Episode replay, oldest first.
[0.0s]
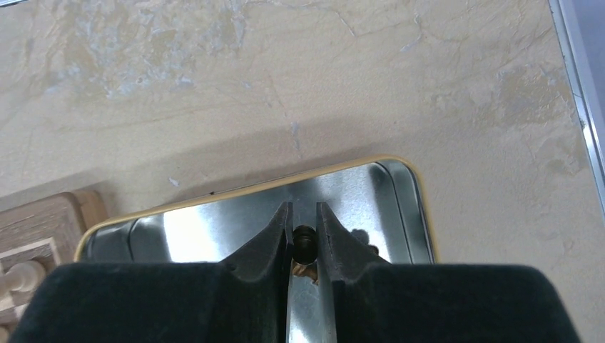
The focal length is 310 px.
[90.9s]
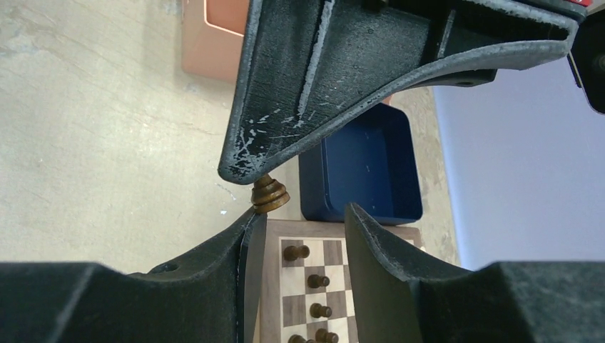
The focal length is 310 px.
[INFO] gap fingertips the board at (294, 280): 22 centimetres
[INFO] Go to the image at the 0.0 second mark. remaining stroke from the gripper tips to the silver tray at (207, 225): 2 centimetres
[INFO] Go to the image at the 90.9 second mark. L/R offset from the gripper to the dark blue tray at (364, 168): right: 9 centimetres
